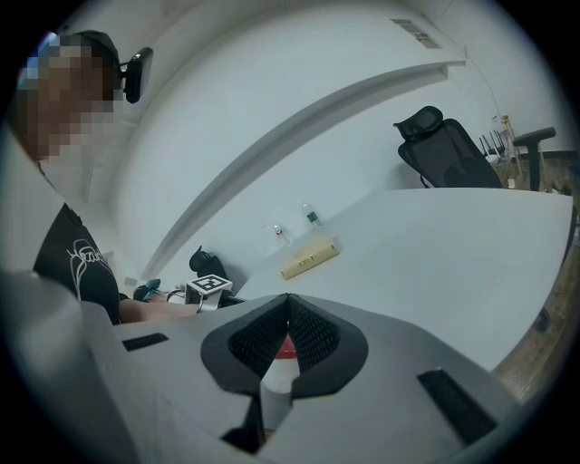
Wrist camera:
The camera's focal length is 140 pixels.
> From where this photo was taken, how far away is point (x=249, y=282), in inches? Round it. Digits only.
29
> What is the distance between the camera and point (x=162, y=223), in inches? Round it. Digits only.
42
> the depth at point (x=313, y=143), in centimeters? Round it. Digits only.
88
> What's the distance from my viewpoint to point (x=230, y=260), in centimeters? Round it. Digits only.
119
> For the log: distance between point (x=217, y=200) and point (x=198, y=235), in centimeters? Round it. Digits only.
42
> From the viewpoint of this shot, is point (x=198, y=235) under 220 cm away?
Yes
